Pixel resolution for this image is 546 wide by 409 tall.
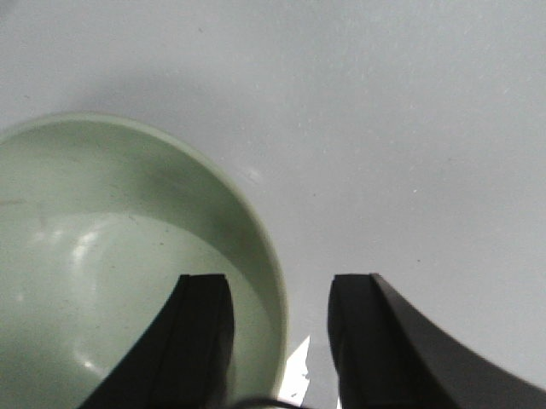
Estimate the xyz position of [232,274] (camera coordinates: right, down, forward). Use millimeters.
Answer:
(-16, 34, 180)

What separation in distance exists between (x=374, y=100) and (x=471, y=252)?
0.080m

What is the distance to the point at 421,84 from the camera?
0.187m

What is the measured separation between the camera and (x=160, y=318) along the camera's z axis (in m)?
0.091

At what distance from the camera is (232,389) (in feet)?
0.549

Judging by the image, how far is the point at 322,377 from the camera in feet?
0.639

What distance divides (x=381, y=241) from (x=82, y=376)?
144 millimetres

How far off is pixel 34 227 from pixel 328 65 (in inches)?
5.63

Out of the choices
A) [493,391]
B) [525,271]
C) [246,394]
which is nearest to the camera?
[493,391]

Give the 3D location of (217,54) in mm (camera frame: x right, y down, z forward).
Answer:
(-25, -65, 195)

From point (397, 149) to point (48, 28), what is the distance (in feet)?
0.573

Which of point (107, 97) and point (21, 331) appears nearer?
point (21, 331)

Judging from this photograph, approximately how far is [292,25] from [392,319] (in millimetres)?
147

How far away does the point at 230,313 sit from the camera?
104 millimetres

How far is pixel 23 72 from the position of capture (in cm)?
20.6

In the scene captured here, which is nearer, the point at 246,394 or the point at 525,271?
the point at 246,394

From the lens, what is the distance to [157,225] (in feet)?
0.604

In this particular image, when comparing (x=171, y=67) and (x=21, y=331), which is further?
(x=171, y=67)

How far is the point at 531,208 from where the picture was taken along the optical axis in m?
0.184

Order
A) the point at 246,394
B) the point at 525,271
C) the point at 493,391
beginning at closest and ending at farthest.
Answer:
the point at 493,391 < the point at 246,394 < the point at 525,271

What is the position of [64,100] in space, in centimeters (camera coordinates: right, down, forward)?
(-9.9, -4.6, 20.4)

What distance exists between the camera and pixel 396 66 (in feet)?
0.617
